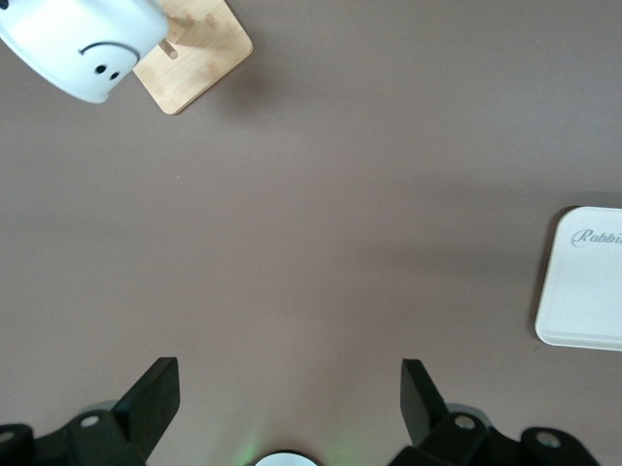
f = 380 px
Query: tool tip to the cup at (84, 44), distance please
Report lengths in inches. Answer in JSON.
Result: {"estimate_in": 10.6}
